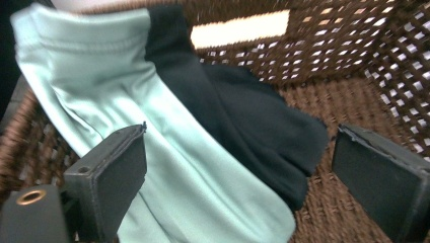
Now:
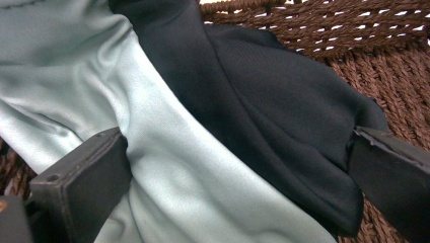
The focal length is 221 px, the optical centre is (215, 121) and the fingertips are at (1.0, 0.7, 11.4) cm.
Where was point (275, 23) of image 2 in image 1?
[251, 60]
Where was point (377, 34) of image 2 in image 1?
[328, 66]
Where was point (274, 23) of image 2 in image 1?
[250, 60]
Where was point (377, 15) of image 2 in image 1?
[326, 54]
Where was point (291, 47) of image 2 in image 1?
[265, 75]
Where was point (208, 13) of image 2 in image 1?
[200, 54]
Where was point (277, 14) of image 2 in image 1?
[252, 54]
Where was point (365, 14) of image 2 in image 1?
[317, 53]
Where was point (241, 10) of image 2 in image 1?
[225, 51]
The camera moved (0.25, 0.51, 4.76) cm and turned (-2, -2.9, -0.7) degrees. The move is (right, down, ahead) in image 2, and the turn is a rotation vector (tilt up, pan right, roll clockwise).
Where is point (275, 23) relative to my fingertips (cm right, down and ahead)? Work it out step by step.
Same point in image 1: (251, 60)
Lens distortion: small
Without the rotation = (251, 60) rotated by (2, 2.9, 0.7) degrees = (264, 51)
Disparity in y = 51 - 23 = 28 px
Pixels from centre = 51 - 121 = -70 px
Depth = (focal length * move down - pixels from centre * move ahead) / disparity = (221 * 0.51 - (-70) * 4.76) / 28 = (112.71 - (-333.2)) / 28 = 445.91 / 28 = 15.9 cm
Right of the camera = (x - centre x) * depth / focal length = (275 - 215) * 15.9 / 221 = 4.3 cm
Down from the camera = (y - centre y) * depth / focal length = (23 - 121) * 15.9 / 221 = -7.1 cm
From the fingertips = (right, down, depth) - fingertips = (4.3, -7.1, 15.9) - (1.0, 0.7, 11.4) = (3.3, -7.8, 4.5) cm
Is that point where the fingertips would close? no
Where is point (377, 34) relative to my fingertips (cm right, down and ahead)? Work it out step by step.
Same point in image 1: (328, 66)
Lens distortion: small
Without the rotation = (328, 66) rotated by (2, 2.9, 0.7) degrees = (344, 58)
Disparity in x = 344 - 377 = -33 px
Pixels from centre = 344 - 215 = 129 px
Depth = (focal length * move right - pixels from centre * move ahead) / disparity = (221 * 0.25 - 129 * 4.76) / (-33) = (55.25 - 614.04) / (-33) = -558.79 / (-33) = 16.9 cm
Right of the camera ≈ 12.6 cm
Down from the camera ≈ -6.7 cm
From the fingertips = (right, down, depth) - fingertips = (12.6, -6.7, 16.9) - (1.0, 0.7, 11.4) = (11.6, -7.4, 5.5) cm
Is that point where the fingertips would close? no
